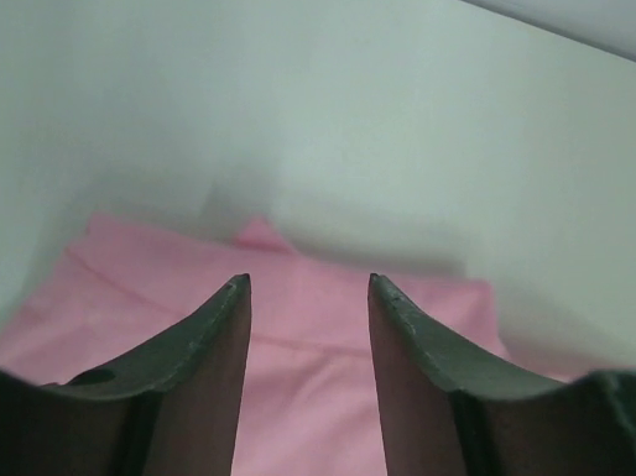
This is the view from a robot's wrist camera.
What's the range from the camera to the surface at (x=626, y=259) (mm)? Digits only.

252

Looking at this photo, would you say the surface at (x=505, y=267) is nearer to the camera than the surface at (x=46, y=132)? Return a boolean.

false

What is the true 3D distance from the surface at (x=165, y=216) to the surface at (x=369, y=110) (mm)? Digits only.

108

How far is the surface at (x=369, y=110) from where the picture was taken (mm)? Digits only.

228

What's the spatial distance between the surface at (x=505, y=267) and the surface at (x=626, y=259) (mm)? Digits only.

71

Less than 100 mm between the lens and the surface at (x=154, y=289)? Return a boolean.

false

